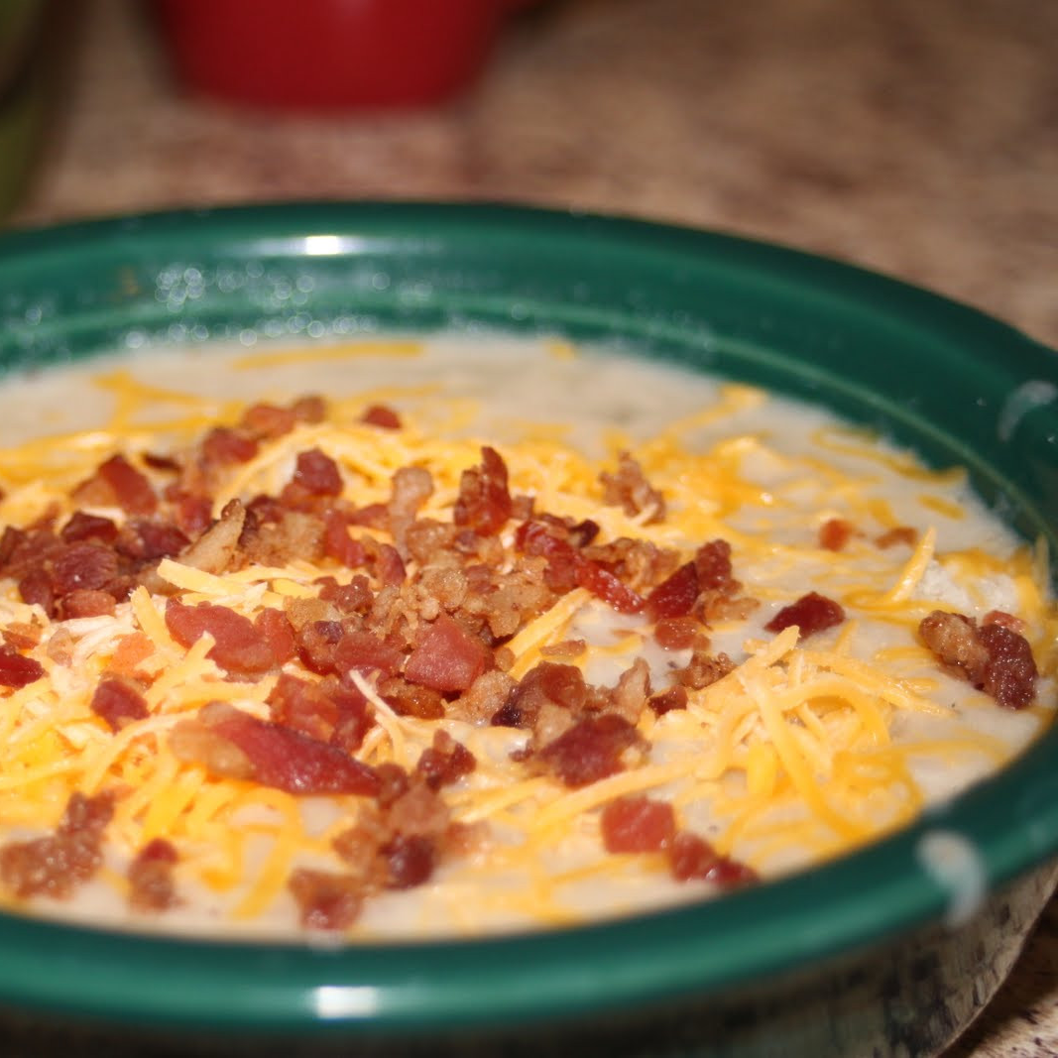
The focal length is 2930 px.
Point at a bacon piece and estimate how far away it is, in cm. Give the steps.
Position in the image: (270, 754)
Opposite edges: (174, 730), (380, 784)
Size in the image = √((380 − 174)² + (784 − 730)²) = 213 px
Physical size ≈ 2.2 cm
Depth = focal length × physical size / size in the image = 2930 × 2.2 / 213 = 30.3 cm
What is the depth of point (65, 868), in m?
0.293
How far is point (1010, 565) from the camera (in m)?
0.349
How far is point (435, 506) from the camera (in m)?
0.356
